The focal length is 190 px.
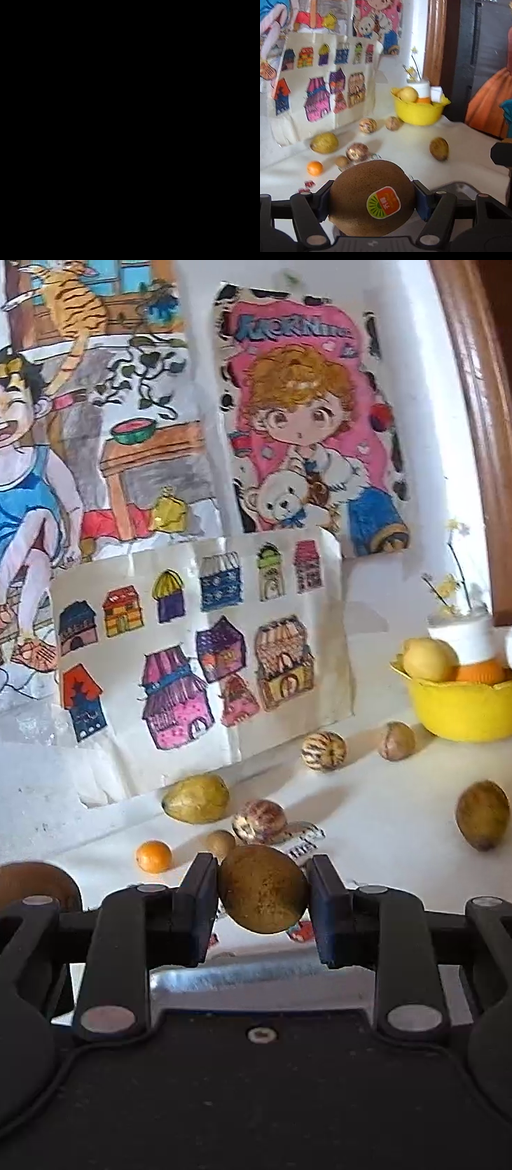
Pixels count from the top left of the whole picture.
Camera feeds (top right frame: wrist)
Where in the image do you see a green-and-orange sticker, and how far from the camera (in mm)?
(384,203), 105 mm

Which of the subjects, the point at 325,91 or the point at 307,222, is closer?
the point at 307,222

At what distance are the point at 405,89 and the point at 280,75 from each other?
377 mm

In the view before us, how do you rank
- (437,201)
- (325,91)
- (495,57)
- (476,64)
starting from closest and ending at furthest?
1. (437,201)
2. (325,91)
3. (495,57)
4. (476,64)

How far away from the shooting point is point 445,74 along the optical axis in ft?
2.57

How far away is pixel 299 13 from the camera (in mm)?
343

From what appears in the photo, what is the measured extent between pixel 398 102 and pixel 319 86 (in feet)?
0.93

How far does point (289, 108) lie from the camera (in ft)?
1.33

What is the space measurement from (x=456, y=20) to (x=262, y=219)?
94.6cm

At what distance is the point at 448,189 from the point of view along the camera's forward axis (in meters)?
0.38

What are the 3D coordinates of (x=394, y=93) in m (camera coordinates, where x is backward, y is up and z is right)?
(-0.685, 0.115, 0.032)

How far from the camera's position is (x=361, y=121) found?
61.8 centimetres

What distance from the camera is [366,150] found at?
0.45 m

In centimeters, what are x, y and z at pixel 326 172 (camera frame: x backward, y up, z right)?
(-41.0, -10.4, -13.3)

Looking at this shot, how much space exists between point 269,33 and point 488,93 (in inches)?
35.61

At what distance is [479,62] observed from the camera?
81.7 cm

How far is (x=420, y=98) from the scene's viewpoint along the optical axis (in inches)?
25.25

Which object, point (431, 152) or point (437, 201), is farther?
point (431, 152)
